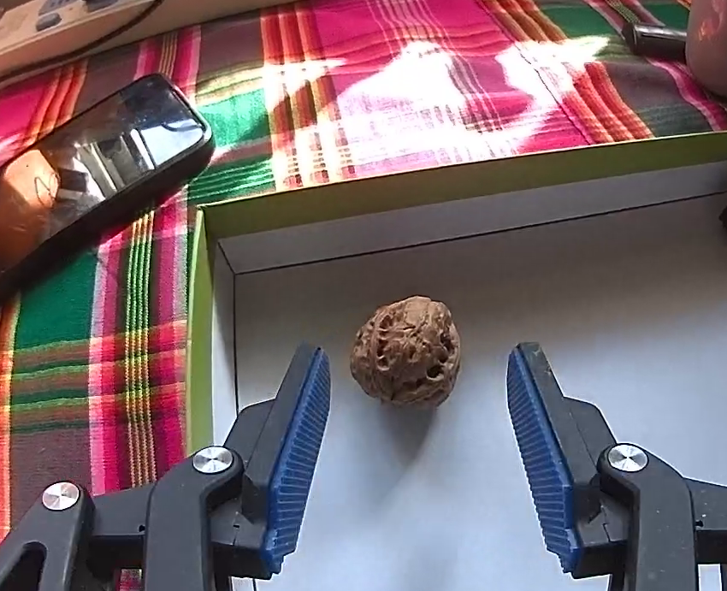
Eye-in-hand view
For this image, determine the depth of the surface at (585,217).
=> Its depth is about 0.171 m.
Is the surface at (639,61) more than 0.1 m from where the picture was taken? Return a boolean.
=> true
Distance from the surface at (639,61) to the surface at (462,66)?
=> That's roughly 0.098 m.
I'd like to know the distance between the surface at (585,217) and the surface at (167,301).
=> Straight line: 0.148 m.
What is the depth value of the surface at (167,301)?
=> Maybe 0.173 m.
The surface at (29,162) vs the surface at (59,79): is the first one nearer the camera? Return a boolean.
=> true
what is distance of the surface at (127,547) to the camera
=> 0.072 m or so.
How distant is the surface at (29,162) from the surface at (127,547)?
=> Estimated: 0.202 m.
